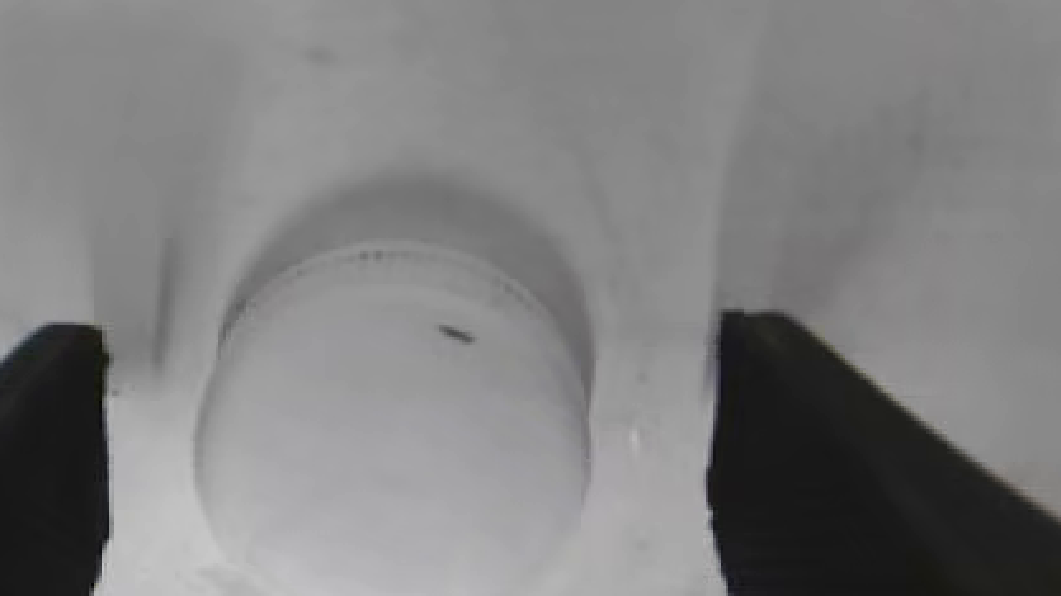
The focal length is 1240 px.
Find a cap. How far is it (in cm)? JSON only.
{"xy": [397, 434], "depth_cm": 12.4}
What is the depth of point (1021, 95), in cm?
10.9
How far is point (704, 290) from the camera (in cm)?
11.7
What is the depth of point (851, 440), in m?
0.093
